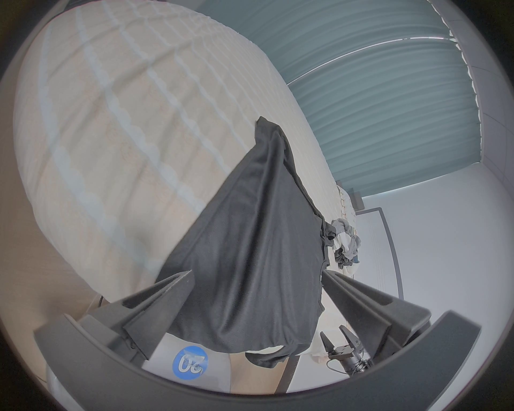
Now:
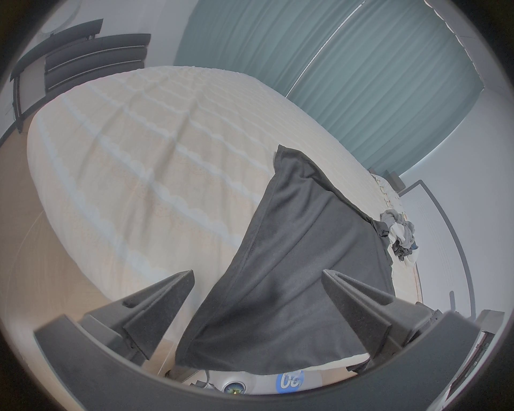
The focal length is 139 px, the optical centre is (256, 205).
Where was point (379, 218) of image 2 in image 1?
[330, 222]
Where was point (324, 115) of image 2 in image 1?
[316, 116]
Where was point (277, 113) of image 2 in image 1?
[269, 89]
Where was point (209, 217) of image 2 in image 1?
[146, 139]
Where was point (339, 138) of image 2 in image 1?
[321, 143]
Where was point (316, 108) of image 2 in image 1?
[311, 107]
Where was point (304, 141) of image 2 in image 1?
[284, 123]
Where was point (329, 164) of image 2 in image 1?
[300, 154]
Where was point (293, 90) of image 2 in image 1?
[296, 81]
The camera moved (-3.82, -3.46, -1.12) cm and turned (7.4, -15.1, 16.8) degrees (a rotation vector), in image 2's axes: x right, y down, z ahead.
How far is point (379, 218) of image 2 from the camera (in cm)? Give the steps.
Same point in image 1: (330, 222)
Lens distortion: too large to triangulate
Estimated depth ~ 54.3 cm
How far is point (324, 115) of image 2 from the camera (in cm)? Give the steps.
Same point in image 1: (316, 116)
Lens distortion: too large to triangulate
Estimated depth ~ 125.5 cm
